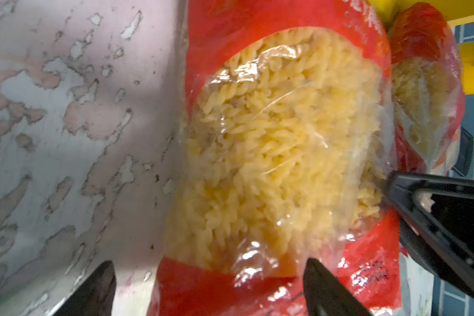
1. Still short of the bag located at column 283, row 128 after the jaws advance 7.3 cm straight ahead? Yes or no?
no
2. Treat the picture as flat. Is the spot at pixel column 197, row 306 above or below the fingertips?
below
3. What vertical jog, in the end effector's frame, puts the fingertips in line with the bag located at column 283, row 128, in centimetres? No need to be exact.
up: 4
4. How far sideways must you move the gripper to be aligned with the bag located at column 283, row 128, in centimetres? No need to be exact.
right: 3
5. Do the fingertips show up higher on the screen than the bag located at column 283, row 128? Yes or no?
no
